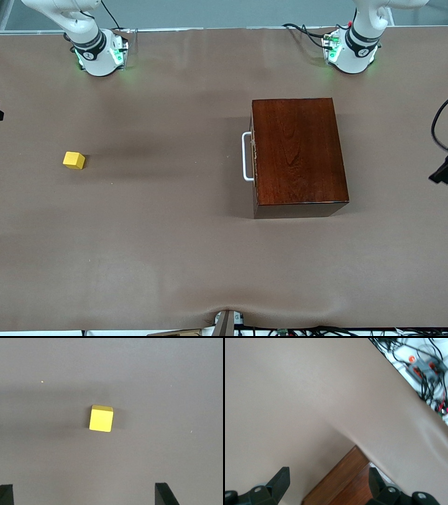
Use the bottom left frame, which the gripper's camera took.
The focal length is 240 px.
From the fingertips, the distance to the block at <102, 418> comes to 37.9 cm.
